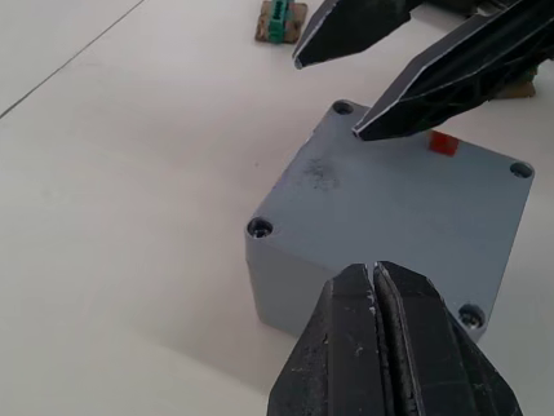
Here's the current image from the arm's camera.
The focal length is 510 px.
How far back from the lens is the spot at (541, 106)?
~26.7 cm

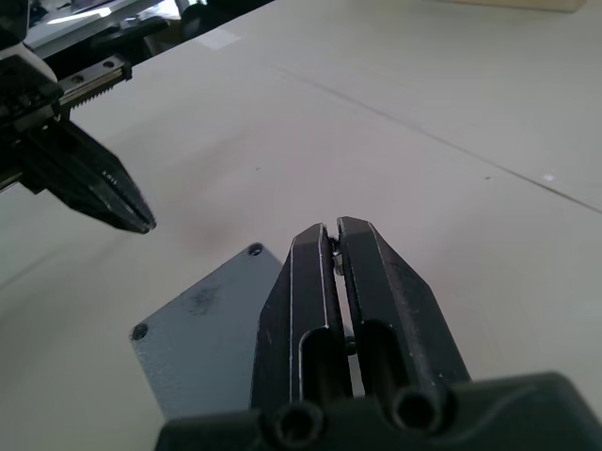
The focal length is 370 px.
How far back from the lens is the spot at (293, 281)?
~7.4 cm

